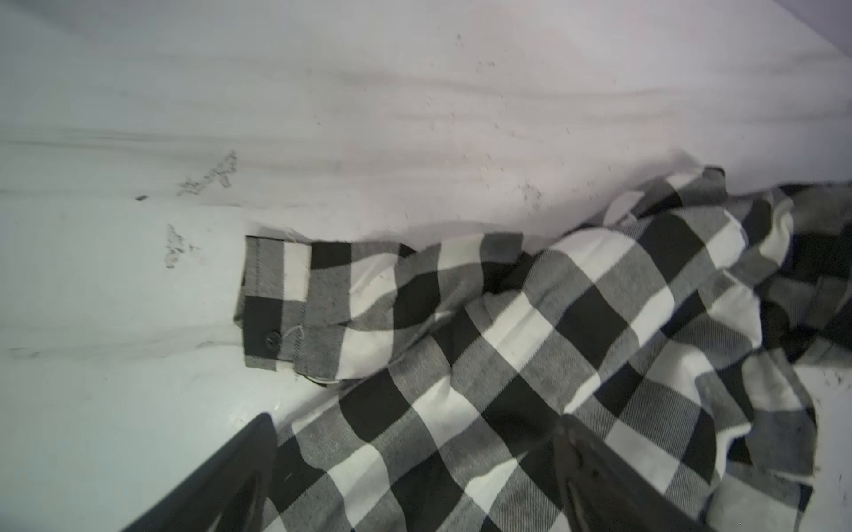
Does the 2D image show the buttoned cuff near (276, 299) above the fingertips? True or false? True.
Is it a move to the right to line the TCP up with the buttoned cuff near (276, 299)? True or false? False.
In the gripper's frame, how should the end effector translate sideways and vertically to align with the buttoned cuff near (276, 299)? Left: 100 millimeters, then down: 30 millimeters.
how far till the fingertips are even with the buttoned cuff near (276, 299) Roughly 119 millimeters.
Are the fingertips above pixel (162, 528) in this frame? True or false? True.
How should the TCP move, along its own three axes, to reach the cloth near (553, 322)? Right: 95 millimeters, then down: 41 millimeters, then forward: 107 millimeters.
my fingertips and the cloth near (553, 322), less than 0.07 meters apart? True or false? False.
